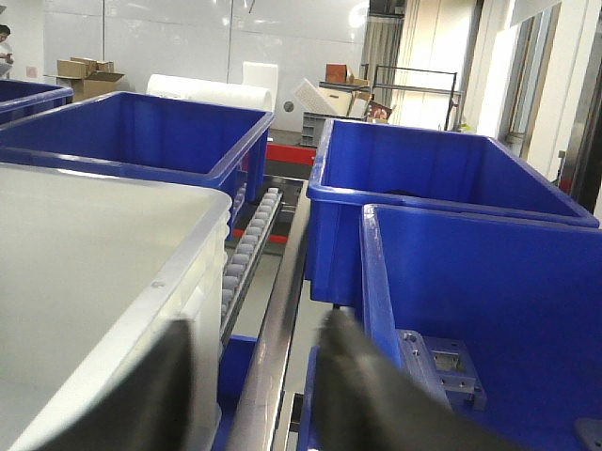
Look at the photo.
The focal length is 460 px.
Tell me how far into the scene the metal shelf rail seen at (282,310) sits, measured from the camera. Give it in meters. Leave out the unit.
0.541
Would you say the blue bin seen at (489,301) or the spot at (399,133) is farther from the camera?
spot at (399,133)
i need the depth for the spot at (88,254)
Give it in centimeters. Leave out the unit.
42.3
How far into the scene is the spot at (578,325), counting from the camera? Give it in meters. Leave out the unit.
0.552
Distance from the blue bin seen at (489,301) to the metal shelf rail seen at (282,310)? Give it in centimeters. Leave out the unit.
25.2
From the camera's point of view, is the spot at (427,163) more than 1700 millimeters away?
nope
